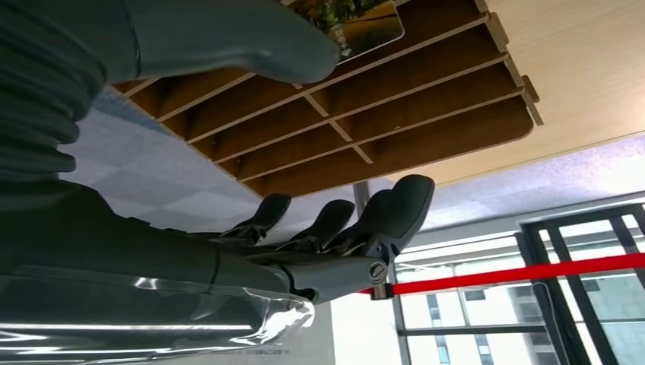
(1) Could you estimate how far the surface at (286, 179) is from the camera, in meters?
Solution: 0.338
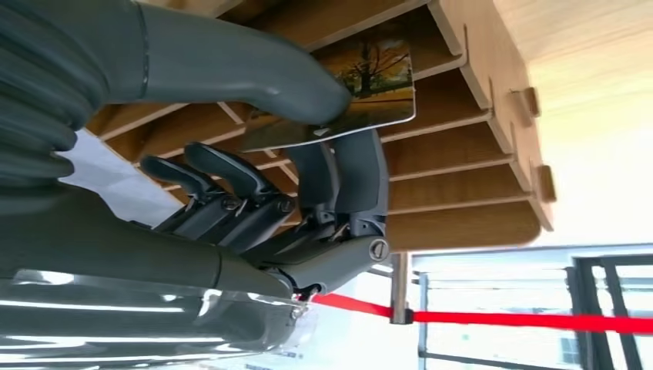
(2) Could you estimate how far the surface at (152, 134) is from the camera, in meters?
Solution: 0.255
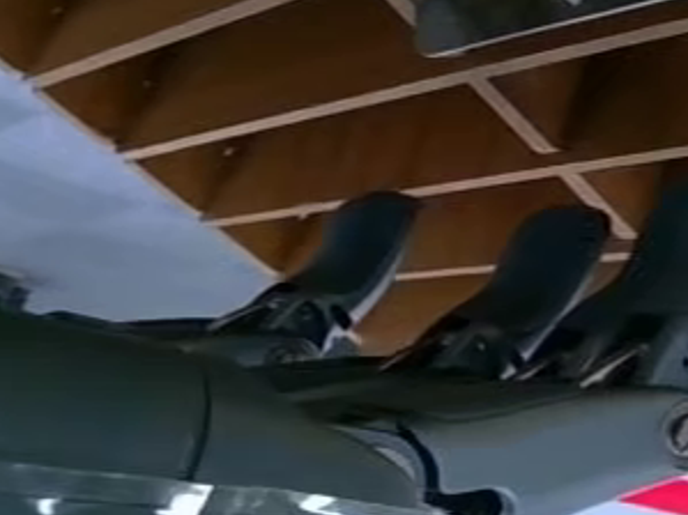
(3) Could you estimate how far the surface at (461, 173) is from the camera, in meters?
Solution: 0.225
